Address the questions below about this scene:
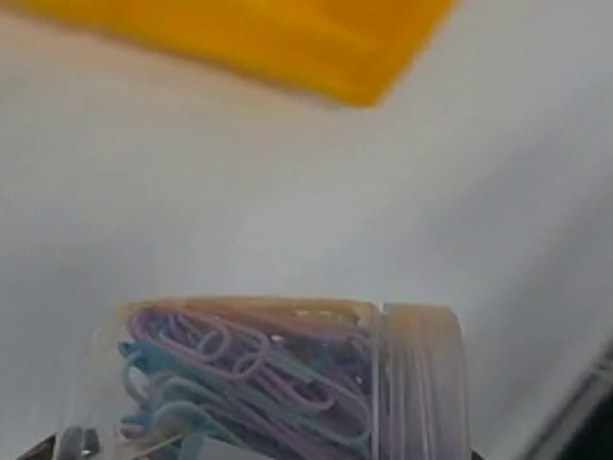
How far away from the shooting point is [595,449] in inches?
19.94

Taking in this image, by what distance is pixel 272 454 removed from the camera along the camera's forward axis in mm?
115

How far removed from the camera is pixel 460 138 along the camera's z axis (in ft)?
1.516

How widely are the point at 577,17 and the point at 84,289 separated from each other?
337mm

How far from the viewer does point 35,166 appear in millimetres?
320

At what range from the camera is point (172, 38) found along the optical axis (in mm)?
326

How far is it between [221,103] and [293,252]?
0.068 meters

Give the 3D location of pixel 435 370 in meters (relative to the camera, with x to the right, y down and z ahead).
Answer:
(0.017, 0.019, 0.123)

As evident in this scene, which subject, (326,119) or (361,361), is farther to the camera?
(326,119)

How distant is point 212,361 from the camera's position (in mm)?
123

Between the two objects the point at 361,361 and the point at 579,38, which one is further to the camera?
the point at 579,38

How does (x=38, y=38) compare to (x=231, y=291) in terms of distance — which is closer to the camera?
(x=38, y=38)

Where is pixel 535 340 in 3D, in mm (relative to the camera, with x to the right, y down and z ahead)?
(124, 60, 491)

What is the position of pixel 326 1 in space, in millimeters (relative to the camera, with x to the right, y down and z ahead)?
(8, -95, 401)

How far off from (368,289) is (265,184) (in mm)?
71

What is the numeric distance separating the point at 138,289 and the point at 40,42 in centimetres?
9.2

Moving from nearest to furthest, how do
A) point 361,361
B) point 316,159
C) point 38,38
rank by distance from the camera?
point 361,361
point 38,38
point 316,159

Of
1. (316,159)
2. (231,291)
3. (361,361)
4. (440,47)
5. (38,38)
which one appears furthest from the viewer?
(440,47)

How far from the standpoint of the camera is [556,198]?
509 millimetres

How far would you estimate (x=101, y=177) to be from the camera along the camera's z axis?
0.336 meters

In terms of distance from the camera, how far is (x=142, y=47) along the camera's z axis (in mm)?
351

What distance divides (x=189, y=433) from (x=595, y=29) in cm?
48.2
